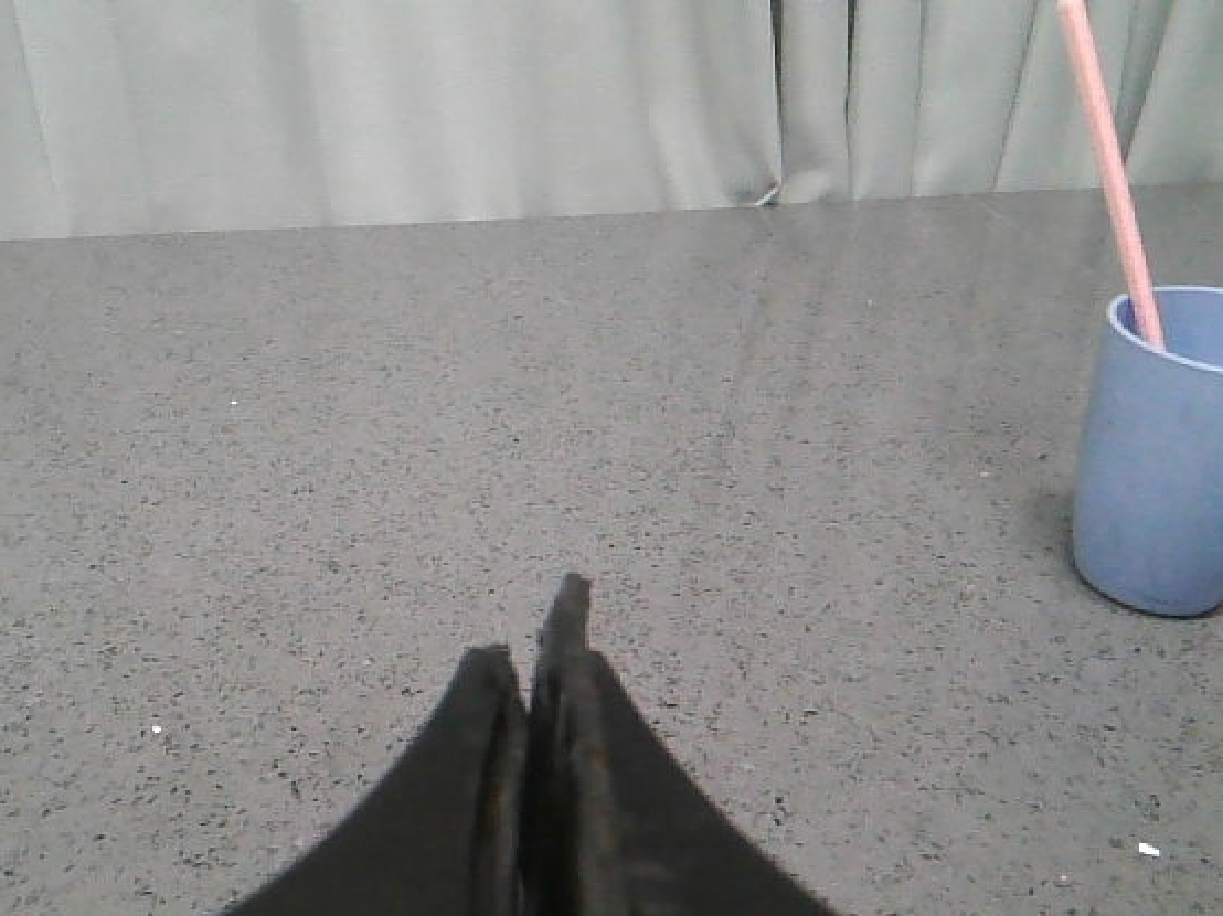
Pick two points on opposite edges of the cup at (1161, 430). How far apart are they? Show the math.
True size: about 12.1 cm
Endpoints: (1161, 288), (1161, 614)
Apparent size = 614 - 288 = 326 px
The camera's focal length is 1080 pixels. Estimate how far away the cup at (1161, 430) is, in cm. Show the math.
Depth = focal length * true size / apparent size = 1080 * 12.1 / 326 = 40.1 cm
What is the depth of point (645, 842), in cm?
7.8
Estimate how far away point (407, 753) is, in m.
0.095
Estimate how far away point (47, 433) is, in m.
0.537
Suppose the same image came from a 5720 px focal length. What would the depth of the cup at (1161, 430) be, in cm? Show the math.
Depth = focal length * true size / apparent size = 5720 * 12.1 / 326 = 212.3 cm
